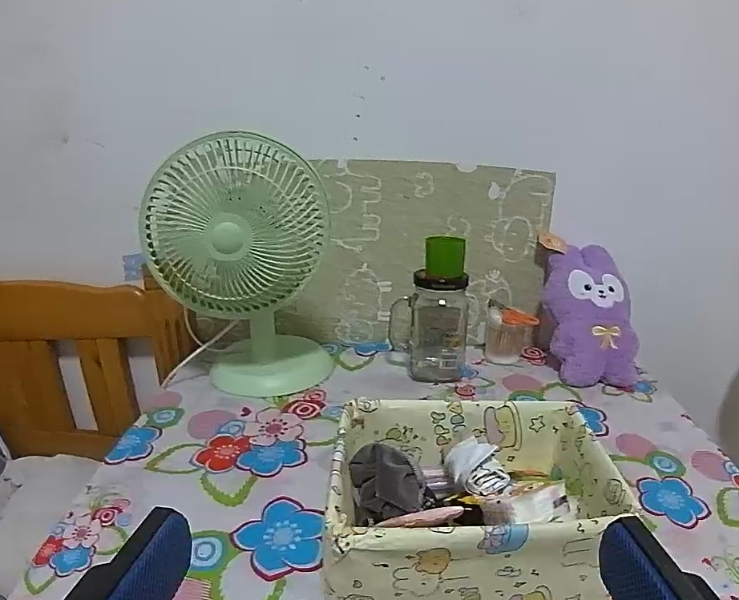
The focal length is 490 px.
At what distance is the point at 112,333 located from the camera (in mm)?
738

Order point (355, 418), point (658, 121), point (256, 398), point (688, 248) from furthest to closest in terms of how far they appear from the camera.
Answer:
point (688, 248)
point (658, 121)
point (256, 398)
point (355, 418)

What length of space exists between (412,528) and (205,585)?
18.0 centimetres

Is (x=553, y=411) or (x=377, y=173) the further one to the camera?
(x=377, y=173)

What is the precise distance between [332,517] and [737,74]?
93.0 centimetres

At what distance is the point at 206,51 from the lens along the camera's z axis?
2.139 feet

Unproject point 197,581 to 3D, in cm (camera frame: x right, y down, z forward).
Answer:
(-13.2, 20.4, 30.8)

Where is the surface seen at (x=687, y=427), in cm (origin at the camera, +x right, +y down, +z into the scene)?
(39.8, 14.7, 51.0)

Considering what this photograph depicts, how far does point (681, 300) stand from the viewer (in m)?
0.74

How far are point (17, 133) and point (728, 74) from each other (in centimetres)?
122.9

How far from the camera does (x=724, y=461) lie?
436 mm

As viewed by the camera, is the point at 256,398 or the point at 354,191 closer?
the point at 256,398

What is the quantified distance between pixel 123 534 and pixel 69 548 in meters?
0.05

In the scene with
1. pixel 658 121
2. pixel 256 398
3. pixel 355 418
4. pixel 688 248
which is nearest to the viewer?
pixel 355 418

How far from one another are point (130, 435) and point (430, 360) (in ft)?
1.27

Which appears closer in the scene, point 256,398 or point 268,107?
point 256,398

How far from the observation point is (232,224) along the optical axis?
492mm

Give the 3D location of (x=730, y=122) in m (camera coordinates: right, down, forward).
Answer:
(0.613, -0.339, 0.650)

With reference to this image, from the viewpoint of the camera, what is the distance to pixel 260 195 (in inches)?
19.47

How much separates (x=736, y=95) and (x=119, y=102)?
40.38 inches

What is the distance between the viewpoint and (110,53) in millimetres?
644

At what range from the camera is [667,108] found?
0.65 m

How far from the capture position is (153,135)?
2.254ft
